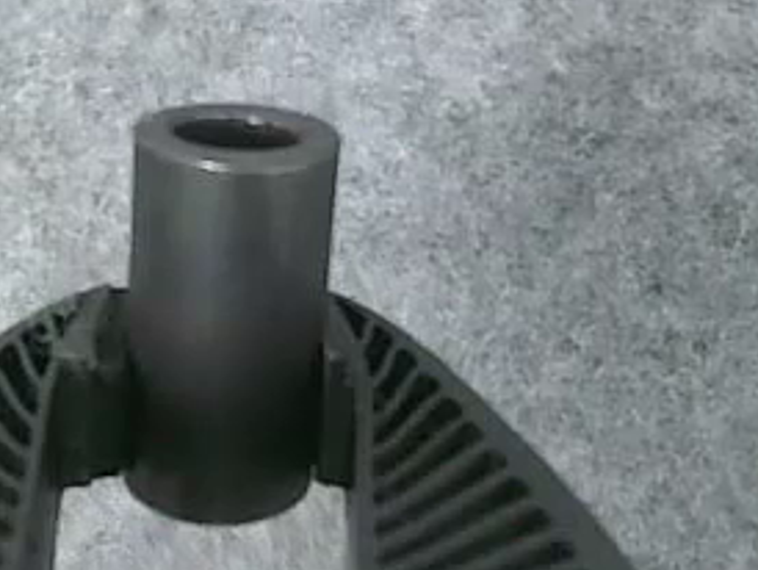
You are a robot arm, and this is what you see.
Q: Would you mind estimating how wide the sleeve is in centimetres? No need to be exact.
A: About 2 cm
Q: Give me a length estimate for the sleeve. I need it in centimetres. No need to be exact.
A: About 4 cm
Q: how far away is the sleeve from the camera in this shot
I need it in centimetres. No need to be exact.
A: About 12 cm
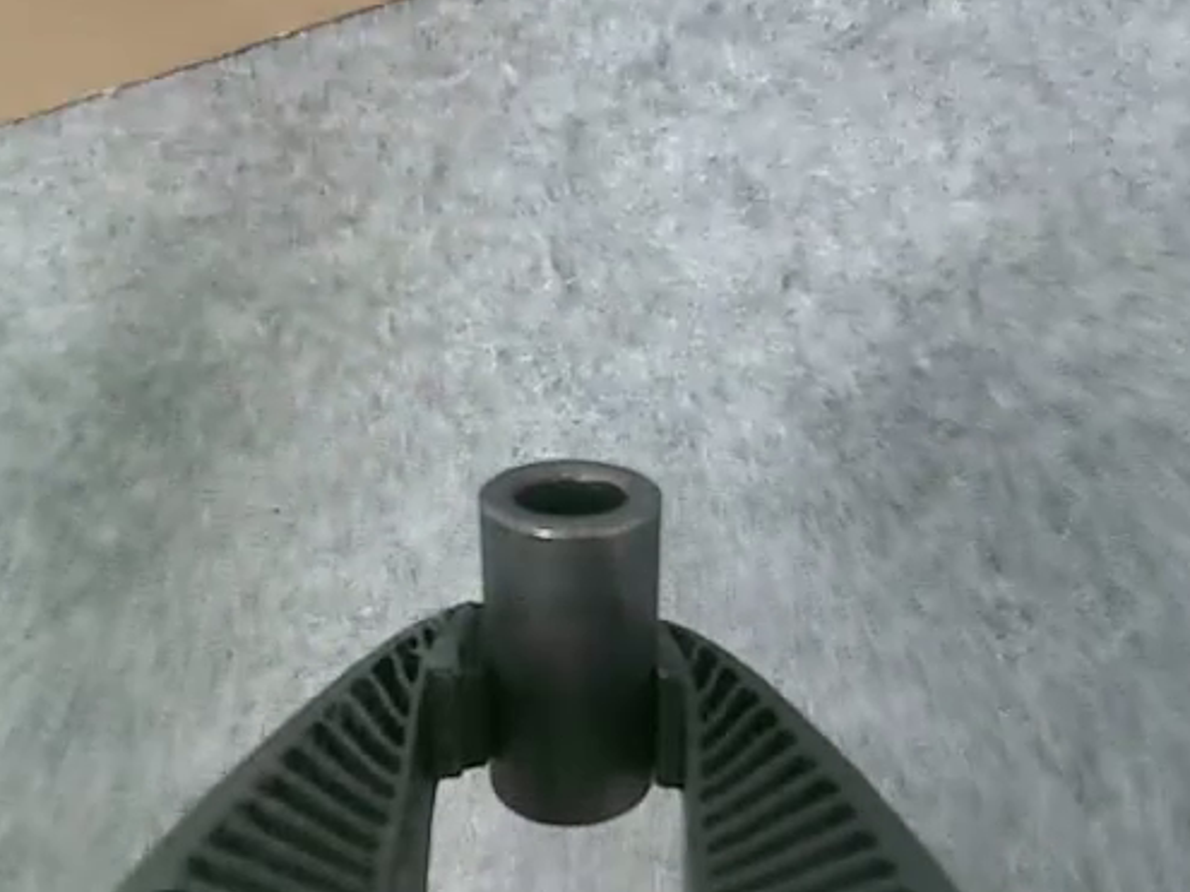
Q: Would you mind estimating how wide the dark cylindrical metal sleeve is in centimetres? No need to be exact.
A: About 2 cm
Q: Give me a length estimate for the dark cylindrical metal sleeve. I need it in centimetres. No need to be exact.
A: About 4 cm
Q: how far away is the dark cylindrical metal sleeve from the camera in this shot
I need it in centimetres. No need to be exact.
A: About 12 cm
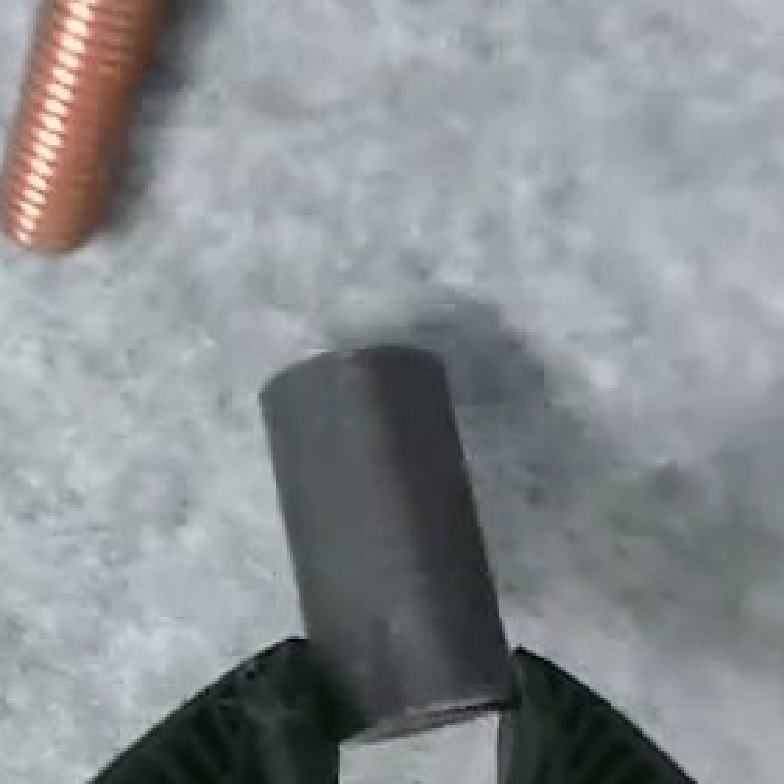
Q: Would you mind estimating how wide the short black sleeve is in centimetres? No need to be exact.
A: About 2 cm
Q: Give me a length estimate for the short black sleeve. I need it in centimetres. No need to be exact.
A: About 3 cm
Q: how far away is the short black sleeve from the camera in this shot
I need it in centimetres. No need to be exact.
A: About 11 cm
